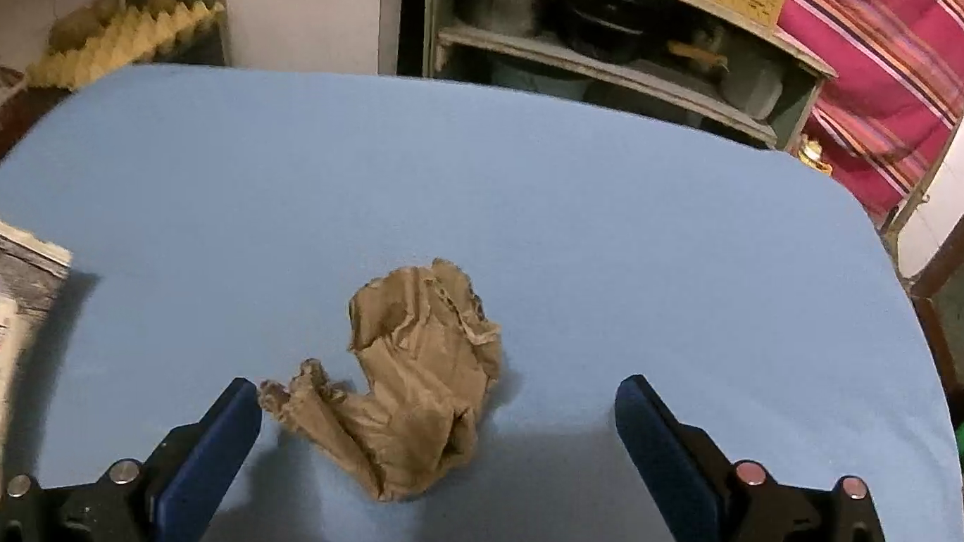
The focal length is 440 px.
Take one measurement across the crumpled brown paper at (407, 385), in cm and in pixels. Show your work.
Actual size ≈ 4.4 cm
Endpoints: (351, 327), (473, 453)
Size in the image = √((473 - 351)² + (453 - 327)²) = 175 px
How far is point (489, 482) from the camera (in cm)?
11.6
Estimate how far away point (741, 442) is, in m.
0.122
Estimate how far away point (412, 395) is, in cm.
9.9
